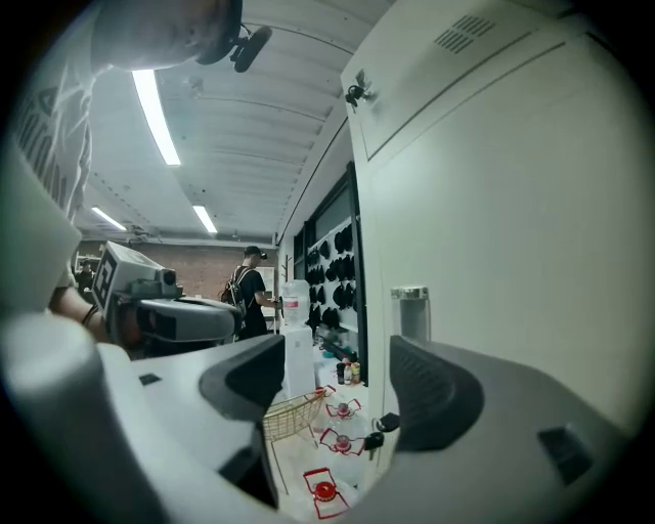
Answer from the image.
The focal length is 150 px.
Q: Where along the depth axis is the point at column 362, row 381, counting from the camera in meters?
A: The distance from the camera to the point at column 362, row 381 comes out to 1.17 metres.
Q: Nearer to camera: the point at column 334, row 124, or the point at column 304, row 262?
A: The point at column 334, row 124 and the point at column 304, row 262 differ in depth, and the closer of them is the point at column 334, row 124.
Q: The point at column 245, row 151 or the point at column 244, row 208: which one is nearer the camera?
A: Of the two, the point at column 245, row 151 and the point at column 244, row 208, the one nearest the camera is the point at column 245, row 151.
